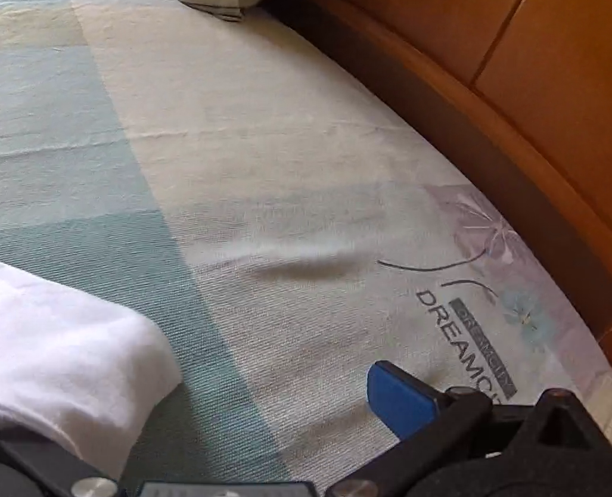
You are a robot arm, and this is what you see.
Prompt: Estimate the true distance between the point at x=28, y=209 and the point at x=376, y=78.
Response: 43.2 cm

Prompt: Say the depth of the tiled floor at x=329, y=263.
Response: I can't spot any tiled floor.

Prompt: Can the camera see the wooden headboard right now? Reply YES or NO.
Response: YES

